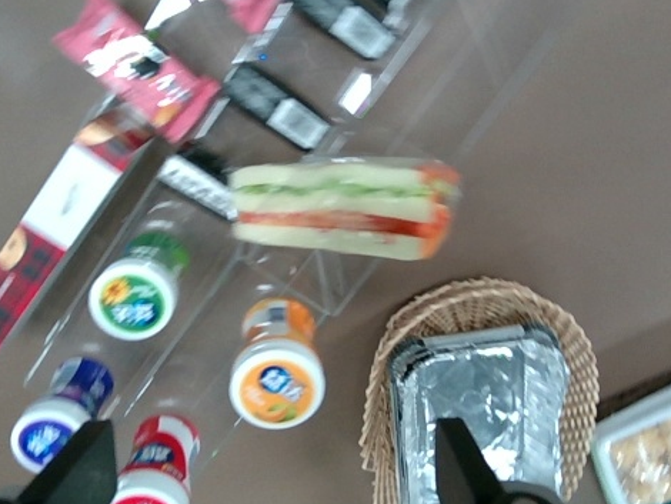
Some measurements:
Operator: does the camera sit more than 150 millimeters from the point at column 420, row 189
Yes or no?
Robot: Yes
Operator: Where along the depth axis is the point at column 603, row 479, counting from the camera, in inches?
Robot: It's 24.5 inches away.
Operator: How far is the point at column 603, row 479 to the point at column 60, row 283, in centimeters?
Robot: roughly 61.1 centimeters
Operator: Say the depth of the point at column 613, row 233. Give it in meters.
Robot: Around 0.563 meters.
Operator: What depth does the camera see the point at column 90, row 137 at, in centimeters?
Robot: I'd say 38.1 centimeters.
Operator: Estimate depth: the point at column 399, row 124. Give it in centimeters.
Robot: The depth is 50.9 centimeters.
